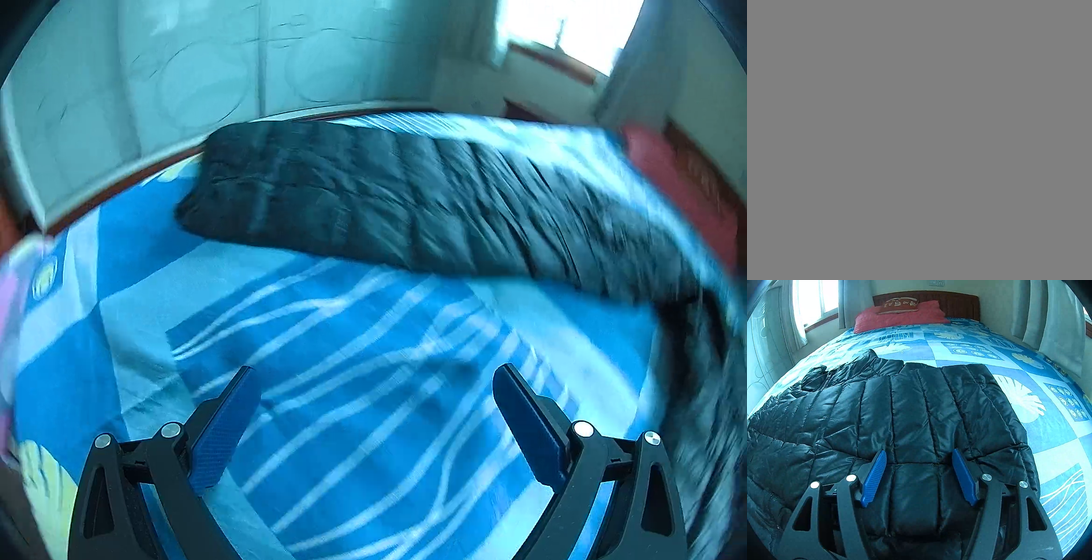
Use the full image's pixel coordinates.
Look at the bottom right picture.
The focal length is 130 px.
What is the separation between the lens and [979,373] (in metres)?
0.170

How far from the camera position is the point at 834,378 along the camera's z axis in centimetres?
21.2

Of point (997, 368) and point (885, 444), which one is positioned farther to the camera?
point (997, 368)

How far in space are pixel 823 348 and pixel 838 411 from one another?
2.731 feet

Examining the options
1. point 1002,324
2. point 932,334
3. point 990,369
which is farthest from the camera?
point 1002,324

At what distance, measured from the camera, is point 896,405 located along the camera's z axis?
0.148 meters

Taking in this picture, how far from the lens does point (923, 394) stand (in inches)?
6.11

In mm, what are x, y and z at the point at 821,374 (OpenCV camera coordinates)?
(-222, -102, 224)

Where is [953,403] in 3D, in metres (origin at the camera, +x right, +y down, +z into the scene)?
(0.037, -0.018, 0.144)

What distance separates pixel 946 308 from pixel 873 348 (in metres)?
1.184

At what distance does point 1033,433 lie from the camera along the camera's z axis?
0.426 ft

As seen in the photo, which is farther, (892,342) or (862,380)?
(892,342)

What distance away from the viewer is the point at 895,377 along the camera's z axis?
182 mm

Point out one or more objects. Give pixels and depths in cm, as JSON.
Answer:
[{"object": "red pillow", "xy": [897, 317], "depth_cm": 79.9}, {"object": "bed", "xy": [962, 344], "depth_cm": 37.5}, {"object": "black padded jacket", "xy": [908, 409], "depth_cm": 14.3}]

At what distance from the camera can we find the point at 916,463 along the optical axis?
110 millimetres

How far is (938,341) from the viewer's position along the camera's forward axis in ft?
1.275

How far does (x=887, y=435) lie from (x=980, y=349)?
0.396m

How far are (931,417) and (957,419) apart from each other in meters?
0.028
